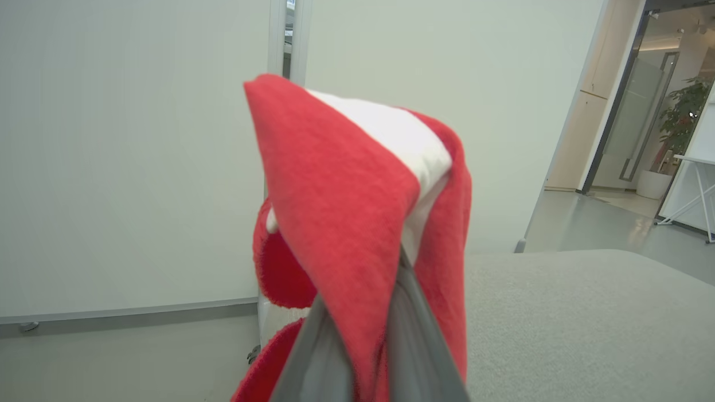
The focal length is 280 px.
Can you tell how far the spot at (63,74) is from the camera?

approximately 51.1 centimetres

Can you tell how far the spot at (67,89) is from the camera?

approximately 52.1 centimetres

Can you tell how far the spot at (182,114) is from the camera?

approximately 60.5 centimetres

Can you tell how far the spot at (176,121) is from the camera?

approximately 60.6 centimetres

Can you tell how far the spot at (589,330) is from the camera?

approximately 41.4 centimetres

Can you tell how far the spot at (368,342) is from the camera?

approximately 6.1 centimetres

